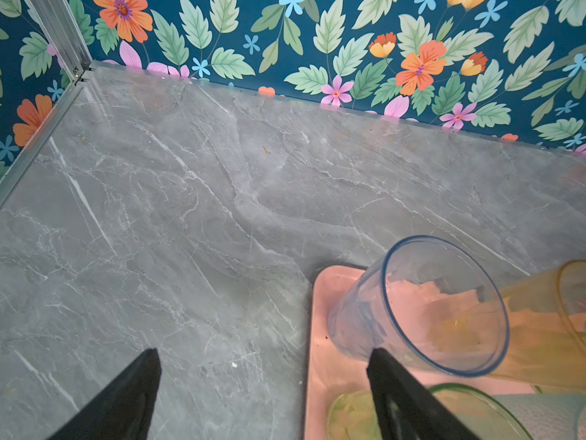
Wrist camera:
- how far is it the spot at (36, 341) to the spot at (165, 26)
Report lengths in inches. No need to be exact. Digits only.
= 18
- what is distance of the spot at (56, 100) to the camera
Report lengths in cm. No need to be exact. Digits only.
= 40
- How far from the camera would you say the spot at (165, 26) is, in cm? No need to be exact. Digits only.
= 39
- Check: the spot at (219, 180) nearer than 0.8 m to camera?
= Yes
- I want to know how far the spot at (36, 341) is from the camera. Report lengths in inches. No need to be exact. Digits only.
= 8
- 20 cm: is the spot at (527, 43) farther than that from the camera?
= Yes
